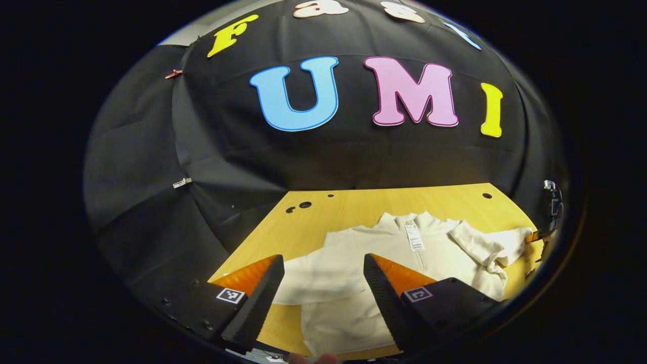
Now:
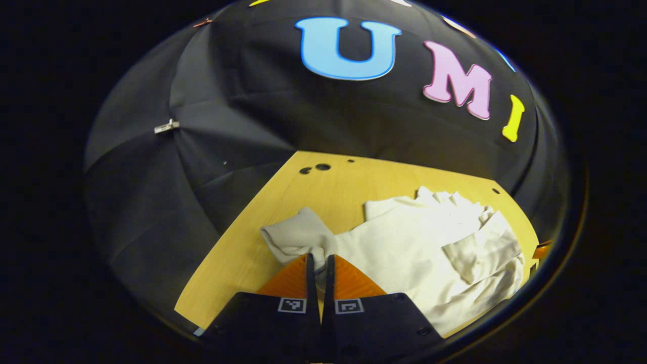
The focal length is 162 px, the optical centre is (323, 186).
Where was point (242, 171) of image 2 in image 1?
[248, 211]
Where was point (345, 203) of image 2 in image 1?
[314, 234]
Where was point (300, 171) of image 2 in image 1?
[286, 210]
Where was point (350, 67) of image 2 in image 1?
[303, 117]
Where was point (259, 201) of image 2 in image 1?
[255, 236]
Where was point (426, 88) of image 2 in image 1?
[376, 116]
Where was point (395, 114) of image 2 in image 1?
[355, 149]
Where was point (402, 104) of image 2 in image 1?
[358, 139]
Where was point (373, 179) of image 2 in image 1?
[343, 211]
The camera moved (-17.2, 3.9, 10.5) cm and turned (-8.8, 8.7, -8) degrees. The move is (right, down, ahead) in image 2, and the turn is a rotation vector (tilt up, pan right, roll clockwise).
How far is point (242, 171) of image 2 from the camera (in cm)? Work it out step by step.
Match in image 1: (248, 211)
Lens distortion: too large to triangulate
Depth: about 56.7 cm
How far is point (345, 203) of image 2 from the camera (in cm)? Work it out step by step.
Match in image 1: (314, 234)
Lens distortion: too large to triangulate
Depth: about 37.3 cm
